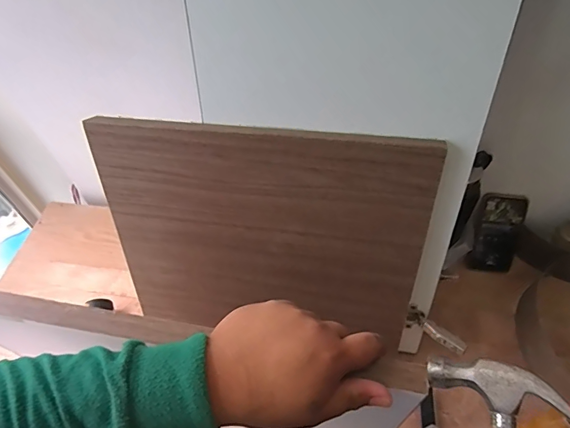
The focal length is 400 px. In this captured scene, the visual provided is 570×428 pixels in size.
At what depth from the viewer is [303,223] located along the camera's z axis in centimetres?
56.6

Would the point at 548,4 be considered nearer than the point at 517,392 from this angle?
No

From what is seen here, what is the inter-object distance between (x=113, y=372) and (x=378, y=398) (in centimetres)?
18.5

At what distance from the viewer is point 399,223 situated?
54.0 centimetres

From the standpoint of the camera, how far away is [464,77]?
0.606 metres

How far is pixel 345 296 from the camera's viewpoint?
2.181 ft

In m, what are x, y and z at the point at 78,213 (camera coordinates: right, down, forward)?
(-0.504, -0.001, 0.987)

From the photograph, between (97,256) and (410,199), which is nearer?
(410,199)

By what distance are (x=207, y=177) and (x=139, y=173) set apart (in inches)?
4.12

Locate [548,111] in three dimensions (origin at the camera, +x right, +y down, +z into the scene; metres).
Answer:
(0.422, -0.164, 0.647)

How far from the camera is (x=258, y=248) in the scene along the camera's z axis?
24.07 inches

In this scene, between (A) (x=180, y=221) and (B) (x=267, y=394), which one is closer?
(B) (x=267, y=394)

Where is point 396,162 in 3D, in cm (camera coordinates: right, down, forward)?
(13.6, -6.4, 49.4)

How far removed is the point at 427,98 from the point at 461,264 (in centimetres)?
37.7

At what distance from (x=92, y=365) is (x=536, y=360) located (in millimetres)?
722

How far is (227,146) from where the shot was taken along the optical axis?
0.515m

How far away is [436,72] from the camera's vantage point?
618mm

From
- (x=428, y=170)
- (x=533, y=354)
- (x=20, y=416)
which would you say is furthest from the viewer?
(x=533, y=354)

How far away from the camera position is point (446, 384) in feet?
0.966

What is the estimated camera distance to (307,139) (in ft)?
1.620

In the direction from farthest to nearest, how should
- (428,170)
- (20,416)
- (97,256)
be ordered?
(97,256), (428,170), (20,416)

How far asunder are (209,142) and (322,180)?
15.4 centimetres

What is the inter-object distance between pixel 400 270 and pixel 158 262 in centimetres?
39.1
